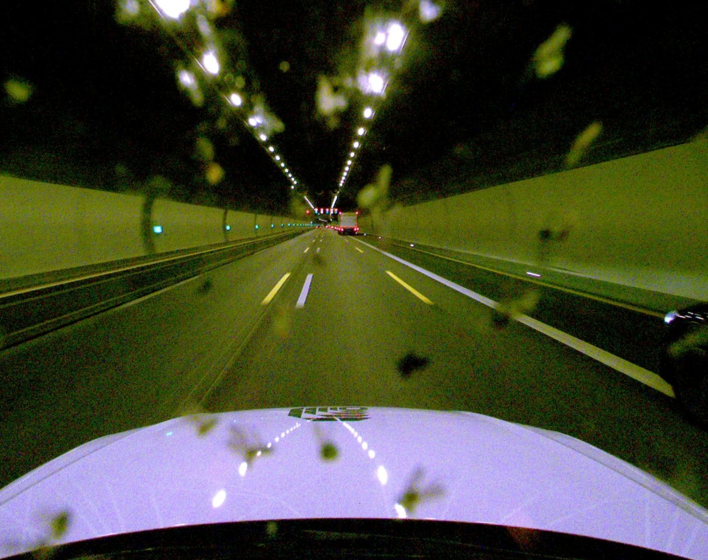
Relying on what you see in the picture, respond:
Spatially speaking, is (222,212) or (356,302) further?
(222,212)

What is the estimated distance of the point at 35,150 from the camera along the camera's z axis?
14131mm

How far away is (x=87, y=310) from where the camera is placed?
8.27m

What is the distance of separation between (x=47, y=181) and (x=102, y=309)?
9.51 meters

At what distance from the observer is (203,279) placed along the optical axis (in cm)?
1397

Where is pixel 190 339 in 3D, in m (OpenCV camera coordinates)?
(-2.22, 0.77, 6.56)

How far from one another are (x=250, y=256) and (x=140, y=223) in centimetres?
602

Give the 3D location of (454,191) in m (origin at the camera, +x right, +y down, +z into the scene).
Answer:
(5.30, -4.72, 26.21)

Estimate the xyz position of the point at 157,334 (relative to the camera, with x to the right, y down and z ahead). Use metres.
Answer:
(-2.80, 0.75, 6.85)

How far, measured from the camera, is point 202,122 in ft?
76.4

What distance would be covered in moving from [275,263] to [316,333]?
500 inches

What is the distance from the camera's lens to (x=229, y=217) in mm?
46843

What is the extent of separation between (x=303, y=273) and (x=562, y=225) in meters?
8.06

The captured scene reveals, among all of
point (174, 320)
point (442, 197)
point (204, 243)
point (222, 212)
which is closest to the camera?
point (174, 320)

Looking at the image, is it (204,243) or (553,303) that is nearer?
(553,303)

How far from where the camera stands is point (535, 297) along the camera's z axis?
10.1 m

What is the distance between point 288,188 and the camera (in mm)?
72358

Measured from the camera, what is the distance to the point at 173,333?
273 inches

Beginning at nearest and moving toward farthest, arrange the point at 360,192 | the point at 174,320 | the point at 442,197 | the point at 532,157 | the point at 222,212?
the point at 174,320
the point at 532,157
the point at 442,197
the point at 222,212
the point at 360,192

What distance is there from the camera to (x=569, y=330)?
23.5ft

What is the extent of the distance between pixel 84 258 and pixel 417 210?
25.8 meters

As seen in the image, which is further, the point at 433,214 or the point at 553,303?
the point at 433,214

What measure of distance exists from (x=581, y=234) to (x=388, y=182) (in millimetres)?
30291
